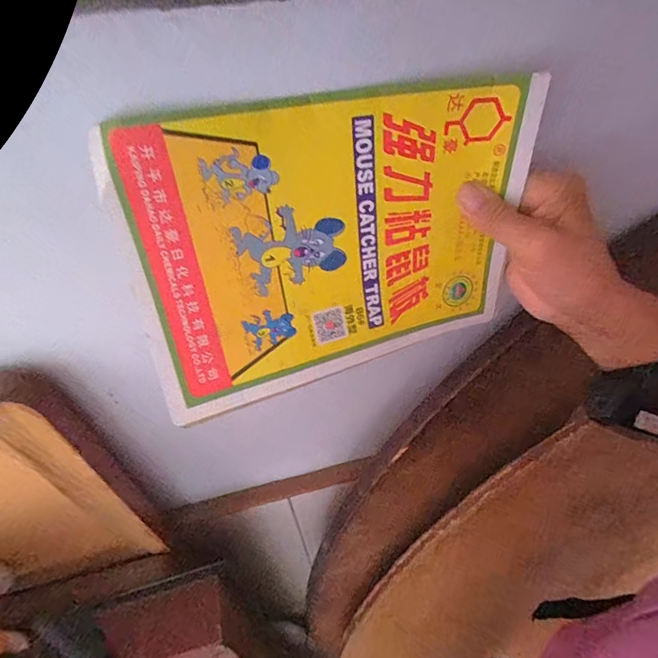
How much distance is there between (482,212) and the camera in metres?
0.264

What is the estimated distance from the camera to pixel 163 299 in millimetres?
242

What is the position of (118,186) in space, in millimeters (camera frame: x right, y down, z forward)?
(-111, -75, 214)

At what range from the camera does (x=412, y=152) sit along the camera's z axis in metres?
0.249

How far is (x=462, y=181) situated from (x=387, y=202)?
51 millimetres

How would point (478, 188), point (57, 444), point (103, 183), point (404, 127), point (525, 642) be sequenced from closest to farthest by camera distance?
1. point (103, 183)
2. point (404, 127)
3. point (478, 188)
4. point (57, 444)
5. point (525, 642)

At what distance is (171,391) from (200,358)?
0.026 m

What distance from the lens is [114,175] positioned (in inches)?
8.30

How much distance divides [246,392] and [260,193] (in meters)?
0.126

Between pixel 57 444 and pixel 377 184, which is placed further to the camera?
pixel 57 444

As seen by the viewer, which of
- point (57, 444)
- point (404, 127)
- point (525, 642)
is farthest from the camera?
point (525, 642)

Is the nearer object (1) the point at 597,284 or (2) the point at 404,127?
(2) the point at 404,127

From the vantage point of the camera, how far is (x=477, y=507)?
0.425 m

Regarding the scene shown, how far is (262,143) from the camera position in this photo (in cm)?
22.7

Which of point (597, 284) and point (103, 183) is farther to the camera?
point (597, 284)

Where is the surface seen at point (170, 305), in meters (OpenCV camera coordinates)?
(-0.096, -0.014, 0.244)

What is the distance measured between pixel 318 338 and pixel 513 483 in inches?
10.85

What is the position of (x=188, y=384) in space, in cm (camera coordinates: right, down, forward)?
(-8.8, 3.5, 25.3)

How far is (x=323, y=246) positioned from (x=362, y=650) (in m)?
0.791

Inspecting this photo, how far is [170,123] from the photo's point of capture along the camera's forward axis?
0.680ft

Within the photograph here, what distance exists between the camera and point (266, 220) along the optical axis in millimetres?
246

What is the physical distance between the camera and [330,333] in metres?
0.285

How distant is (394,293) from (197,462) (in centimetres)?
36.5
